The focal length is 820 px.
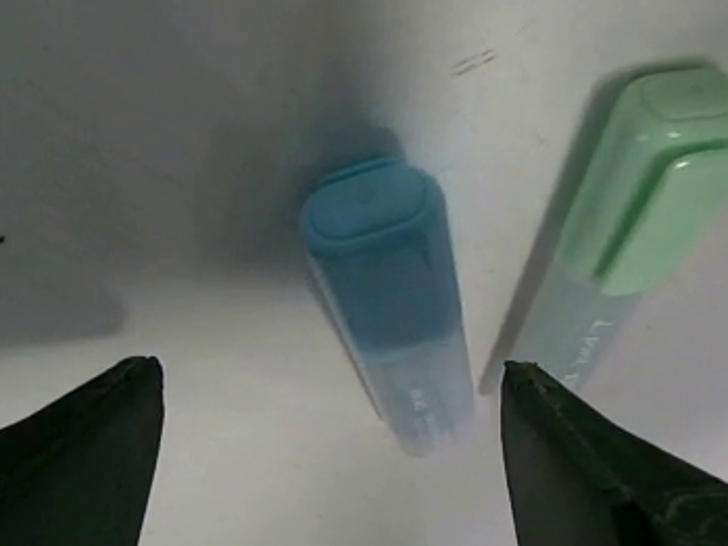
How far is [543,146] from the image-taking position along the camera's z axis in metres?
0.14

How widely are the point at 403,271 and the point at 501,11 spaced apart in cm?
4.3

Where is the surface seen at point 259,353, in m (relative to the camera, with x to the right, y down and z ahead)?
(-0.023, 0.017, 0.178)

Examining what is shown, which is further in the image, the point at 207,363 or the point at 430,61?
the point at 207,363

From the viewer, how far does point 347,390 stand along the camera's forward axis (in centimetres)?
20.4

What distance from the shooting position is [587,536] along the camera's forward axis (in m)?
0.09

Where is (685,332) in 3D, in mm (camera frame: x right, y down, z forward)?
(91, 17, 231)

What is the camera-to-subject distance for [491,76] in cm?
12.6

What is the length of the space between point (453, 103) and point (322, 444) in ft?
0.42

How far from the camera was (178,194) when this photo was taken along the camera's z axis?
0.13 meters

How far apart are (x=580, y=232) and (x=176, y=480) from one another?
5.21 inches

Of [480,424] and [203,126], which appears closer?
[203,126]

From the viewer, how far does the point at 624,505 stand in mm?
81

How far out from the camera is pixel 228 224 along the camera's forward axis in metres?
0.14

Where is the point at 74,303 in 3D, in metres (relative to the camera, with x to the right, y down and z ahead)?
(-0.052, 0.005, 0.146)

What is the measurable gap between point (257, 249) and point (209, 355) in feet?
0.12

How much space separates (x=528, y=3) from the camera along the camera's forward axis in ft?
0.38

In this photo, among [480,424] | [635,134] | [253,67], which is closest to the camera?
[253,67]

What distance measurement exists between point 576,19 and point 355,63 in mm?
34

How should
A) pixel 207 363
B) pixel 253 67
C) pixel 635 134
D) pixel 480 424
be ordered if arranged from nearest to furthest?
pixel 253 67 < pixel 635 134 < pixel 207 363 < pixel 480 424

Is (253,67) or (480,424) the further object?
(480,424)

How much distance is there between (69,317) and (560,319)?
0.332 ft

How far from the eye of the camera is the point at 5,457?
94 millimetres
